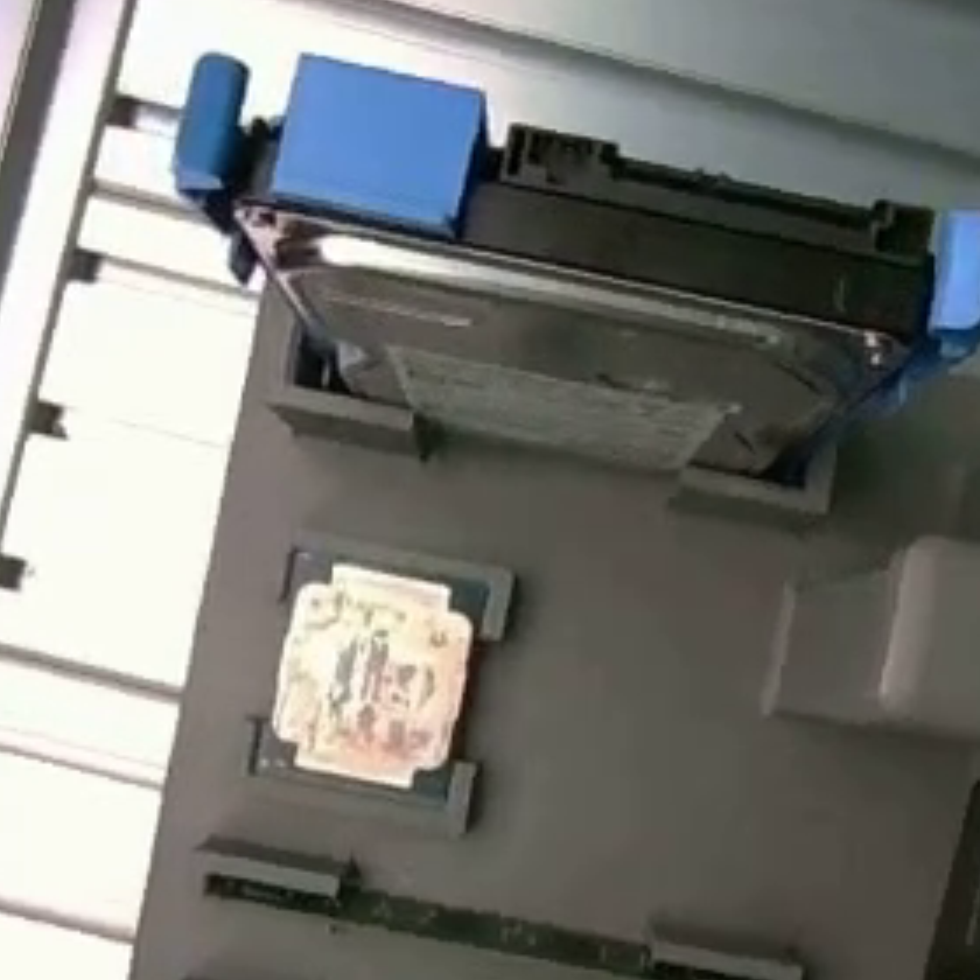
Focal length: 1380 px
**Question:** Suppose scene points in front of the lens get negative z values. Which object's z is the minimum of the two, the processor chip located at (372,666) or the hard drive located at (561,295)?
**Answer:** The processor chip.

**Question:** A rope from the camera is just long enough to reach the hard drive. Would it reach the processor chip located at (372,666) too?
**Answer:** No.

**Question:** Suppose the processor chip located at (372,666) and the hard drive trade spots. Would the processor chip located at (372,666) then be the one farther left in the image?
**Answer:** No.

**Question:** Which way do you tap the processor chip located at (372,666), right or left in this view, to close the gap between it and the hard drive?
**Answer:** Right.

